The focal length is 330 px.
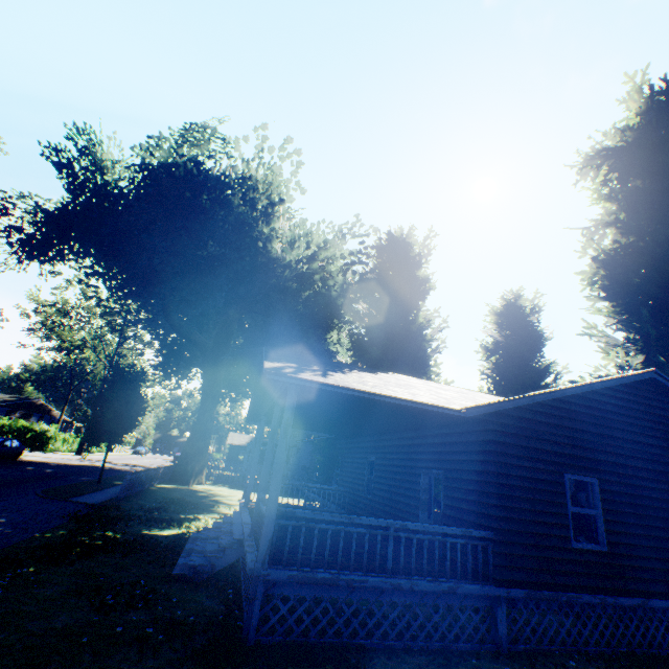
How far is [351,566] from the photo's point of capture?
6410 millimetres

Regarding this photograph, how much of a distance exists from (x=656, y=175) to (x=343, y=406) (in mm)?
19701

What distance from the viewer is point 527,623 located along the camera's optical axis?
8.16 meters

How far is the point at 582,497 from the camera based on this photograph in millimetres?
15469

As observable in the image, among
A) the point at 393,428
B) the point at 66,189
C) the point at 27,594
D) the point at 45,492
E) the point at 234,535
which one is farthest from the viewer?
the point at 66,189

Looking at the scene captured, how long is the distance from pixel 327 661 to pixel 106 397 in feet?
71.7

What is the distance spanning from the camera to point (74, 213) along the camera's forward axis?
2730 cm

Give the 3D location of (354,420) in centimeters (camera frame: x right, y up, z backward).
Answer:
(70, -295, -1145)

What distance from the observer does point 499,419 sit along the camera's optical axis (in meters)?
8.28

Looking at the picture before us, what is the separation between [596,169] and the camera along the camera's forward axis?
19734 mm

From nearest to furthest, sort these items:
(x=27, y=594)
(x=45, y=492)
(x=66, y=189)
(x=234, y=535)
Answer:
(x=27, y=594)
(x=234, y=535)
(x=45, y=492)
(x=66, y=189)

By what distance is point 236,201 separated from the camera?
1054 inches

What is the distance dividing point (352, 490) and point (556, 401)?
10327mm

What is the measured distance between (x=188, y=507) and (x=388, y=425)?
493 inches

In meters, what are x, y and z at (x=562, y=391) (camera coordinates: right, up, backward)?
(5.77, -1.44, -8.45)

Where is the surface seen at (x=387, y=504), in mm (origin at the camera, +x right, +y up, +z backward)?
(1948, -6268, -12344)

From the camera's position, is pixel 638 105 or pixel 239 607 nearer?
pixel 239 607

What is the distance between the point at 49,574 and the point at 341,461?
13.3 m

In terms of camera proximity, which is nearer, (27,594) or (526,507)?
(27,594)

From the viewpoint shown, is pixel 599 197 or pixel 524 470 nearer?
pixel 524 470

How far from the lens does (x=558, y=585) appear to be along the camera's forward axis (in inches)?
289

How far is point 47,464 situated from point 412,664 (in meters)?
33.4

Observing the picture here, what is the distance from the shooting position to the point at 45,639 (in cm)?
495
